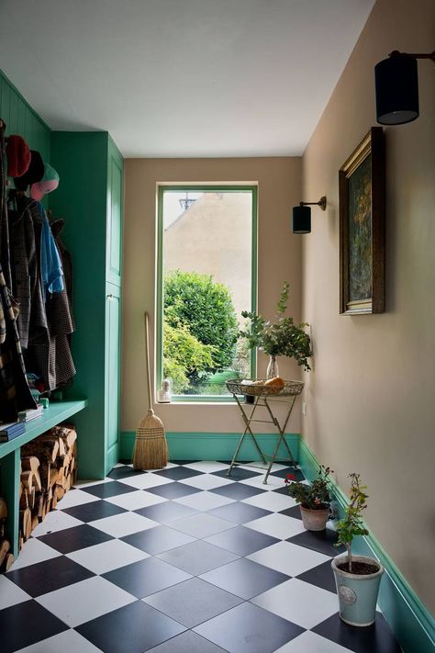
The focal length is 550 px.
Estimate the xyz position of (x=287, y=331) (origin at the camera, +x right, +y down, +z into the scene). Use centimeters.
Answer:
(52, 3, 410)

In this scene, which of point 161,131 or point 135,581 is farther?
point 161,131

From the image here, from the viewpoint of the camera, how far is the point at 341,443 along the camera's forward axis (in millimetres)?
2988

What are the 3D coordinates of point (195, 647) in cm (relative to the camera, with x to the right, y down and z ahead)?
(-8, 109, 188)

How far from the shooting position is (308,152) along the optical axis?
4.23m

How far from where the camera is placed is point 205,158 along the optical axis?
4.63 metres

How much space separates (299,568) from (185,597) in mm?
586

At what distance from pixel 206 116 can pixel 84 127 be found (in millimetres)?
902

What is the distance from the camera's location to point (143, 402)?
4609 millimetres

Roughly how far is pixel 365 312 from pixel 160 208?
2847mm

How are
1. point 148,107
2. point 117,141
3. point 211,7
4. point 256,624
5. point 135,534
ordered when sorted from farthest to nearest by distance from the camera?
point 117,141 > point 148,107 > point 135,534 > point 211,7 > point 256,624

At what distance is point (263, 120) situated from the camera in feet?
12.4

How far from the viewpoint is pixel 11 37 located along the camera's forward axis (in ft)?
8.93

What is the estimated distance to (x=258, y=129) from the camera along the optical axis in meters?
3.95

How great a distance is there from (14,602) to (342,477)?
170 cm

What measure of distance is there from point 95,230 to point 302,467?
2.37 meters

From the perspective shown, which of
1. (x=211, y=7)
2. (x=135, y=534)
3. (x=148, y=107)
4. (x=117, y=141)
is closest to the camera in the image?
(x=211, y=7)

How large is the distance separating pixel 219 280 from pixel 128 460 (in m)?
1.69

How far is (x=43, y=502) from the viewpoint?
3.11 metres

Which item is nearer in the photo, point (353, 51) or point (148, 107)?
point (353, 51)

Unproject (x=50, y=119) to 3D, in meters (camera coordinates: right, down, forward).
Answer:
(-1.15, -1.43, 3.81)

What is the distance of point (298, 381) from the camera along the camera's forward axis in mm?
4418

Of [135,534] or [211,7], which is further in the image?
[135,534]
